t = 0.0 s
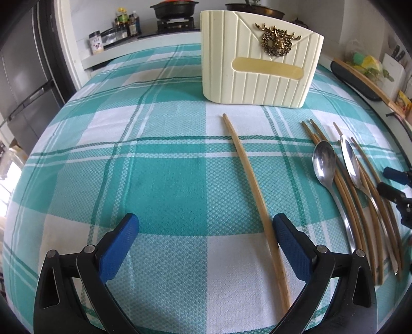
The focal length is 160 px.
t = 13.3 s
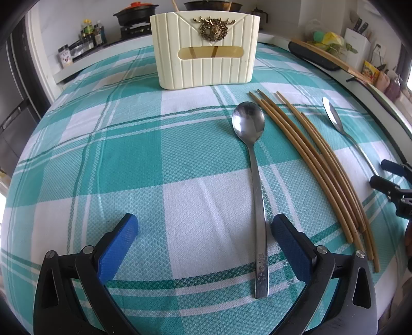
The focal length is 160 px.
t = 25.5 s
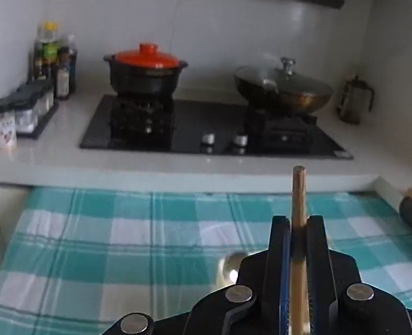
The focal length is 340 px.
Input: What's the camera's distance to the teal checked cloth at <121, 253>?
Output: About 0.583m.
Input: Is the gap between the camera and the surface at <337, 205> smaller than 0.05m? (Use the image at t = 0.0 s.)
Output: No.
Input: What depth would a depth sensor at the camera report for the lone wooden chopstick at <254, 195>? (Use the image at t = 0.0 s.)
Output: About 0.122m.
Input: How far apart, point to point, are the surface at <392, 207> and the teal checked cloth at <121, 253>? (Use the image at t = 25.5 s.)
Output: About 0.666m.
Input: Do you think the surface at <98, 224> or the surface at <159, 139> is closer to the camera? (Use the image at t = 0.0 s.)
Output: The surface at <98, 224>.
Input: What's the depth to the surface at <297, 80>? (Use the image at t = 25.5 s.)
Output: About 0.970m.
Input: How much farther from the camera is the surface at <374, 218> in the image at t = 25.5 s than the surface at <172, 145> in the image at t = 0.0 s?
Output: 0.597m.
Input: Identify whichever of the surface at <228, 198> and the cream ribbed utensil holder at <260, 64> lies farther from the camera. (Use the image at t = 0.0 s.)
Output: The cream ribbed utensil holder at <260, 64>.
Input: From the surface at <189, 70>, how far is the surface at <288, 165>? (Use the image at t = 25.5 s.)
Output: About 0.588m.
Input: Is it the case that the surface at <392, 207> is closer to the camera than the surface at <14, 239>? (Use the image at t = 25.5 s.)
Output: No.
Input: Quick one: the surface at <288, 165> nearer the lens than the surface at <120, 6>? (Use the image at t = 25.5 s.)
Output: Yes.
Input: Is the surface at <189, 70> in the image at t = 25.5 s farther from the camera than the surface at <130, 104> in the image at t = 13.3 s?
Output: Yes.
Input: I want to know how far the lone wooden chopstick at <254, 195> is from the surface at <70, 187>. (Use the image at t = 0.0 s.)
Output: About 0.184m.
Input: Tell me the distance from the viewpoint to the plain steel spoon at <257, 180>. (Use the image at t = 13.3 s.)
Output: About 0.129m.
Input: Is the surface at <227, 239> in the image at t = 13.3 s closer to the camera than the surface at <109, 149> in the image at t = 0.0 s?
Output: Yes.
